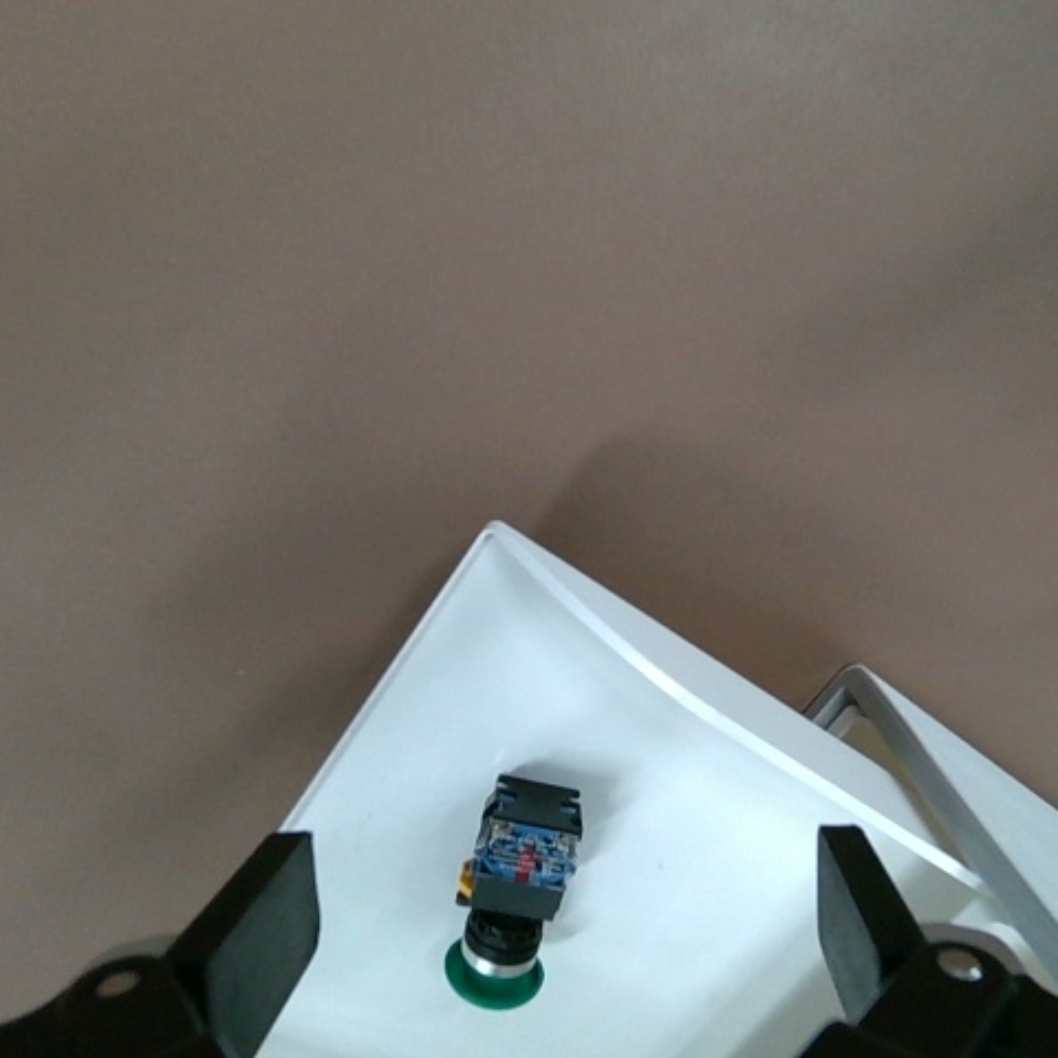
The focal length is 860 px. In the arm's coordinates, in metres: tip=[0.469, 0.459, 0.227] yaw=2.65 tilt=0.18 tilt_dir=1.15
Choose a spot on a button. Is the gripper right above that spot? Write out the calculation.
Button: at (512, 871)
Spot straight below the gripper: (579, 619)
Gap right in the image ≈ -0.026 m
Gap up in the image ≈ -0.099 m
Image right, in the arm's axes = (cos(yaw), sin(yaw)) = (cos(2.65), sin(2.65)) = (-0.882, 0.472)
Image up, in the arm's axes = (-sin(yaw), cos(yaw)) = (-0.472, -0.882)
Move = gap right * image right + gap up * image up = -0.026 * (-0.882, 0.472) + (-0.099) * (-0.472, -0.882) = (0.070, 0.075) m
New position = tip + move = (0.469, 0.459) + (0.070, 0.075) = (0.539, 0.534) m
Distance to move = sqrt(0.070^2 + 0.075^2) = 0.103 m
Lined up (within 0.02 m)? 0.103 >= 0.02, so no
